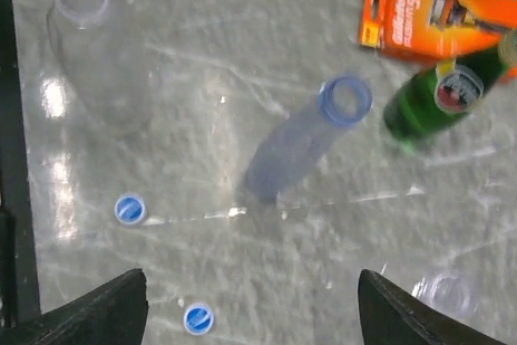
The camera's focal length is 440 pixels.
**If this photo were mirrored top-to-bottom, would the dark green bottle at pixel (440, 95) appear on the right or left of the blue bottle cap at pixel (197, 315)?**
right

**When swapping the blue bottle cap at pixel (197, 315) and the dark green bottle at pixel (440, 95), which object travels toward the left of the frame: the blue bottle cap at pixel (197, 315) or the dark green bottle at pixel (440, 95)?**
the dark green bottle

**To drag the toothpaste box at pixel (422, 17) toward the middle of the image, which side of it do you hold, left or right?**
left

